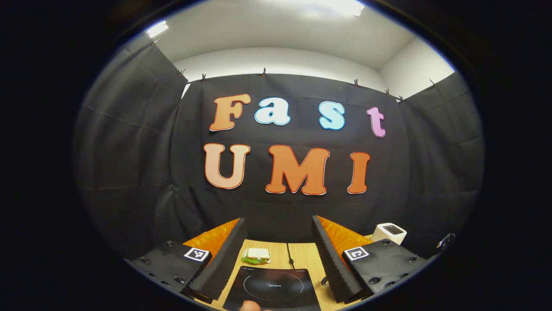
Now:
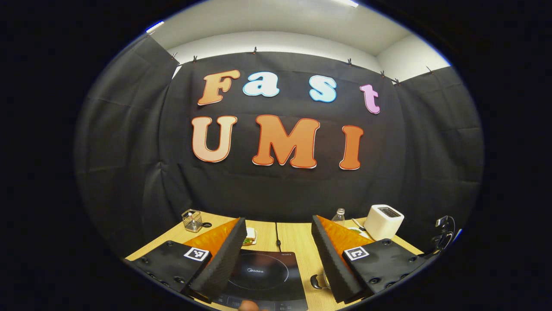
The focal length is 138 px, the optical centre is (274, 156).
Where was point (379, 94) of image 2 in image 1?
[385, 116]
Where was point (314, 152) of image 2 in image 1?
[324, 180]
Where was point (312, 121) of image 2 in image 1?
[322, 150]
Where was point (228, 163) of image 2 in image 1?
[242, 189]
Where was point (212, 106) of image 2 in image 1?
[225, 132]
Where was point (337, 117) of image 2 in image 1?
[346, 145]
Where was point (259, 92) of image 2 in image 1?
[271, 120]
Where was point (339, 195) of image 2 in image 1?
[346, 218]
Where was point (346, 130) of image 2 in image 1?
[353, 157]
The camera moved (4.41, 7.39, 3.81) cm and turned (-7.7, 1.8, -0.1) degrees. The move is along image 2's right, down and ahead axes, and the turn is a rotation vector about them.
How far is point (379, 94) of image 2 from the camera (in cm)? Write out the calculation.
Match in image 1: (385, 116)
Lens distortion: too large to triangulate
Depth ~ 66.6 cm
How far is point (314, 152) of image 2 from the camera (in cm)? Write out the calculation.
Match in image 1: (324, 180)
Lens distortion: small
Without the rotation = (324, 180) rotated by (7.7, -1.8, 0.1) degrees = (318, 161)
Parallax in y = 161 - 152 = 9 px, too small to triangulate
Depth ~ 73.6 cm
